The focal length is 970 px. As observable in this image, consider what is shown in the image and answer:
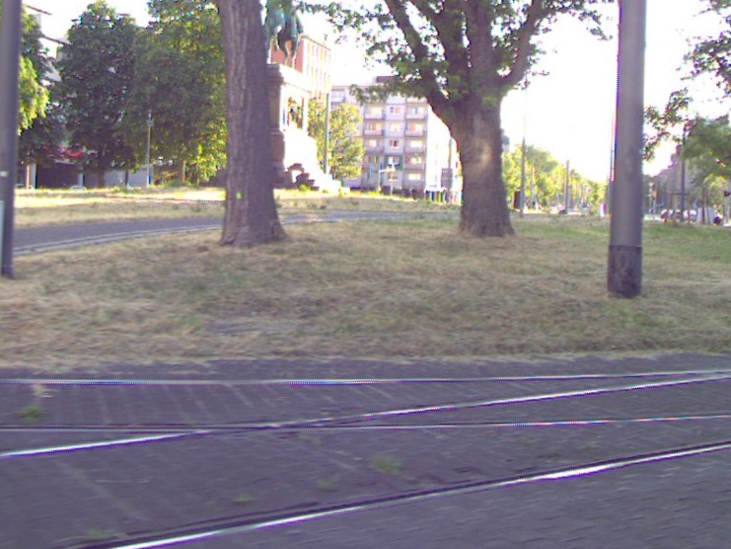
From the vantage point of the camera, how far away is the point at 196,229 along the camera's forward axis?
20653 millimetres

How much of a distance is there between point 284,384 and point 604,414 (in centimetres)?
257

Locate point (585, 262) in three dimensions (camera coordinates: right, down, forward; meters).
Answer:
(3.80, -0.24, 17.94)

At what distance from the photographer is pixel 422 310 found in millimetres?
10757

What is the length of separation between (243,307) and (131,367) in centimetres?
238

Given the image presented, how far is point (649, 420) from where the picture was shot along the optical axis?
8.07m

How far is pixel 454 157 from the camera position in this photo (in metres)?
19.3

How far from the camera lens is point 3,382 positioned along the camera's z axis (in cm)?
747

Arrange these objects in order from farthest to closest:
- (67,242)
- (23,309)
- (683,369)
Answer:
(67,242)
(683,369)
(23,309)

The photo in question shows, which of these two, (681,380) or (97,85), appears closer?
(681,380)

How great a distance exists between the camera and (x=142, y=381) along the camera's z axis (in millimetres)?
7906

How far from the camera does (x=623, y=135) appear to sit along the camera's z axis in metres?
12.1

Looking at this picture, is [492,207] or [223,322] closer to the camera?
[223,322]

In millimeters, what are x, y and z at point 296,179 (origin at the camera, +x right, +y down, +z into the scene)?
(-3338, -4362, 45910)

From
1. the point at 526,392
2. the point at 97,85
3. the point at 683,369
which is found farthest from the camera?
the point at 97,85

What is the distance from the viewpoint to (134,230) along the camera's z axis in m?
19.5

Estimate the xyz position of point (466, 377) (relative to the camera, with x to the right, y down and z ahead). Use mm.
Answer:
(871, 877, 9127)

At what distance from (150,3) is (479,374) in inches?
2514

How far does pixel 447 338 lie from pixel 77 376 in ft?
12.6

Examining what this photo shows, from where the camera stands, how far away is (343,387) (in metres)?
8.36

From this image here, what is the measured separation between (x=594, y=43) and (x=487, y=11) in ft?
10.7

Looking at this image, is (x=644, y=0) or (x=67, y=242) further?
(x=67, y=242)

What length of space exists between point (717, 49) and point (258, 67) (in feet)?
117
